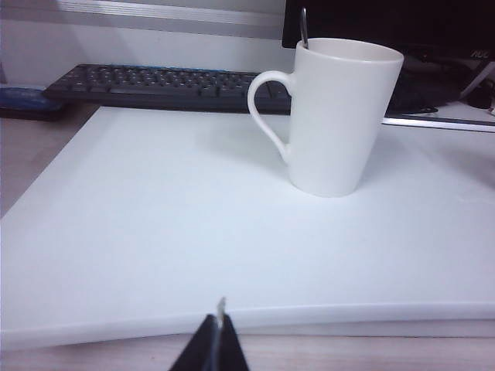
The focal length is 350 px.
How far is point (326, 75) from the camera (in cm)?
26.4
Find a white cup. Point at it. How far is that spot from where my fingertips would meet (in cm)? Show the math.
Where the fingertips would meet: at (219, 327), depth ≈ 9.5 cm
White cup: at (340, 116), depth ≈ 27.6 cm
Ahead = object depth − fingertip depth = 27.6 − 9.5 = 18.1 cm
Right of the fingertips ≈ 7.7 cm
Down from the fingertips ≈ -9.3 cm
Distance = √(ahead² + right² + down²) = √(18.1² + 7.7² + (-9.3)²) = 21.8 cm
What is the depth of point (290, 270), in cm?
24.3
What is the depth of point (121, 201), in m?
0.294
